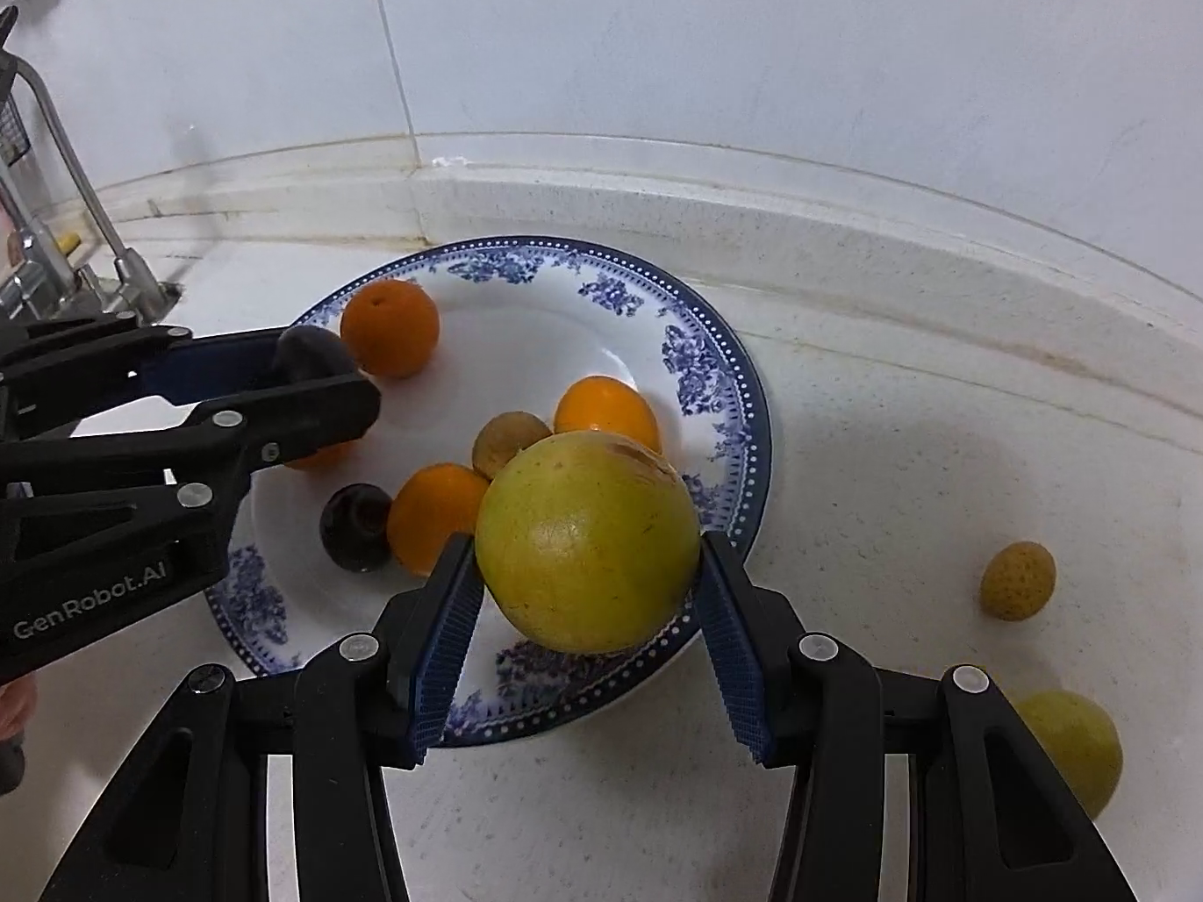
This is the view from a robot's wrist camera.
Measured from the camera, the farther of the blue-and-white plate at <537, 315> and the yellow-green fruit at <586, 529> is the blue-and-white plate.
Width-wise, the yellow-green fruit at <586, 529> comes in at 4.5 cm.
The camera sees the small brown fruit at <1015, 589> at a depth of 11.7 cm.
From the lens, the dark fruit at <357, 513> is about 14.8 cm away.
